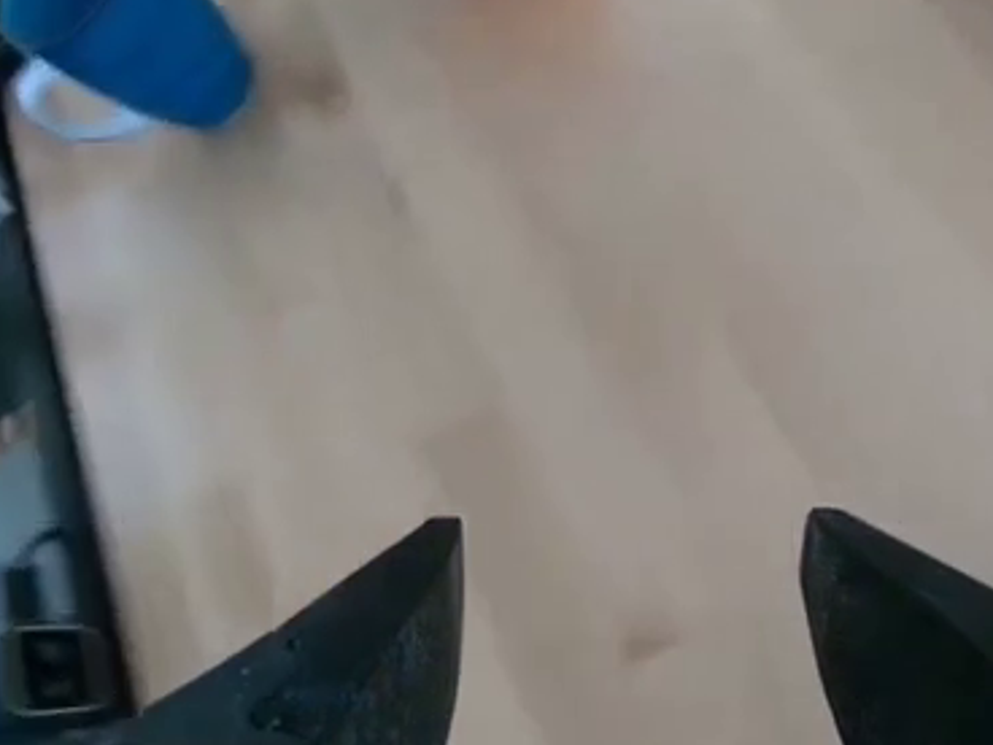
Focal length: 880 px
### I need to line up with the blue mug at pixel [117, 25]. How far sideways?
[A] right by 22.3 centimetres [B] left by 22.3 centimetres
B

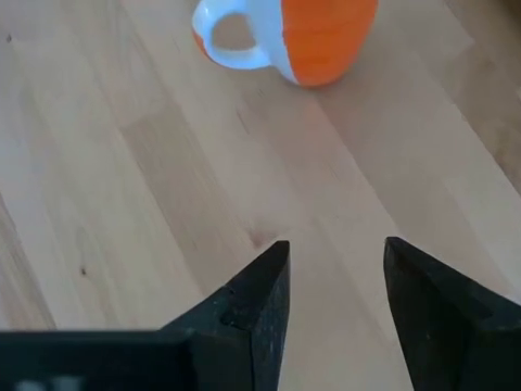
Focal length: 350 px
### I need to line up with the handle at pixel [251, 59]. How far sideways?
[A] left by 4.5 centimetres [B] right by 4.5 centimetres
A

